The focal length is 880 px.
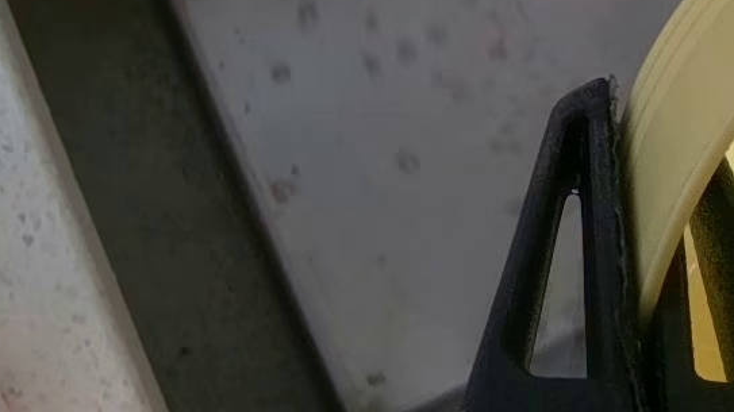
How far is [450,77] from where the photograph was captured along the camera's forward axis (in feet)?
1.745

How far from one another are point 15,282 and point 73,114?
0.071 metres

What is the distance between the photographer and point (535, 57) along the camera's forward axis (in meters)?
0.524

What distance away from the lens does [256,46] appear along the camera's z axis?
1.821 feet

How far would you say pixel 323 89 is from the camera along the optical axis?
0.545 m

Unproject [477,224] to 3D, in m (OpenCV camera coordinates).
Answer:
(0.067, 0.011, 0.515)

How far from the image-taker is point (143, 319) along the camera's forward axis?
0.333 meters

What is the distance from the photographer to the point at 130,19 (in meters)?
0.487

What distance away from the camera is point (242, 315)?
1.454 feet

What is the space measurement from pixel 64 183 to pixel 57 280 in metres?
0.034

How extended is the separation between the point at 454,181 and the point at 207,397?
0.713 ft

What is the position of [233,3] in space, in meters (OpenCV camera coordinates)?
(-0.079, -0.126, 0.561)

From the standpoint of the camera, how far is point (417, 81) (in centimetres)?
53.5

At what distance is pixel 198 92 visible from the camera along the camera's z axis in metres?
0.550

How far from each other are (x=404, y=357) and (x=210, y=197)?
14.0 centimetres

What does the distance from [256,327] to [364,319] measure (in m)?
0.082

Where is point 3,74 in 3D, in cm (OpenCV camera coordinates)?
(-12.4, -4.7, 33.4)

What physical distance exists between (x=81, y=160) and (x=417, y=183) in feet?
0.742
